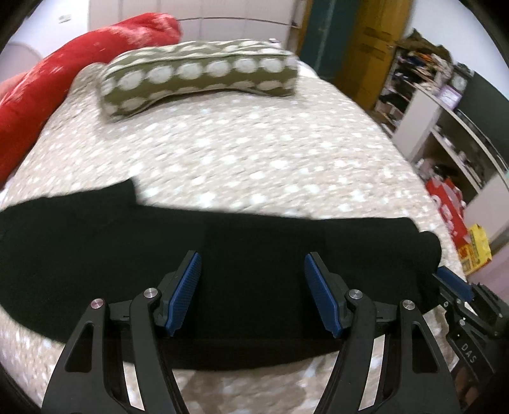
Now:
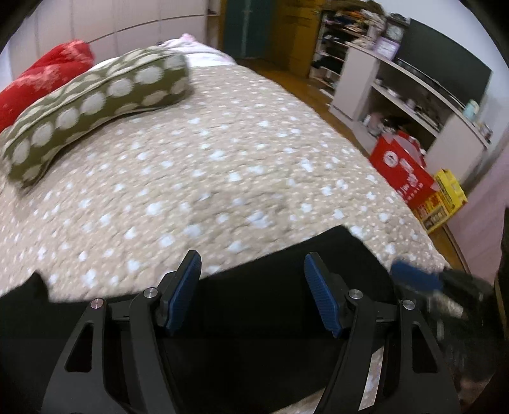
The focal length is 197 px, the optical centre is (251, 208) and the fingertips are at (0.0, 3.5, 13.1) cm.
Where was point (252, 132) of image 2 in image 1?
[349, 137]
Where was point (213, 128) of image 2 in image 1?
[320, 125]
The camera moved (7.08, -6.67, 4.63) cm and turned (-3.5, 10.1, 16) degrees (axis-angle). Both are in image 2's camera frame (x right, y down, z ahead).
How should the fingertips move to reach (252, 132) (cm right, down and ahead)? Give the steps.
Match in image 1: (349, 137)
Lens distortion: too large to triangulate
Depth ≈ 24.6 cm
Right of the camera ≈ 0.1 cm
Down from the camera ≈ -10.1 cm
Offset = (right, down, depth) − fingertips = (0.1, -10.1, 24.6) − (0.0, 3.5, 13.1) = (0.1, -13.6, 11.5) cm
Between the fingers? no
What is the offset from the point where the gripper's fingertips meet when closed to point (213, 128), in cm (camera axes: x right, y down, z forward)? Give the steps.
Match in image 1: (320, 125)
Lens distortion: too large to triangulate
Depth ≈ 25.1 cm
Right of the camera ≈ -5.3 cm
Down from the camera ≈ -11.1 cm
Offset = (right, down, depth) − fingertips = (-5.3, -11.1, 25.1) − (0.0, 3.5, 13.1) = (-5.3, -14.6, 12.0) cm
Between the fingers? no
